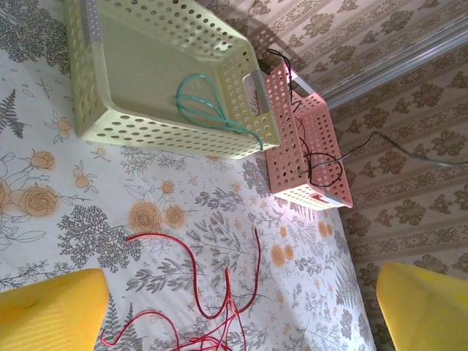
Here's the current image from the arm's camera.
- Straight-line distance, gripper fingertips to the pale yellow basket at (135, 49) (cm)? Number only.
= 39.3
- How far apart are the jaw tips and the pink basket at (289, 183) (cm)? Number only.
= 43.2
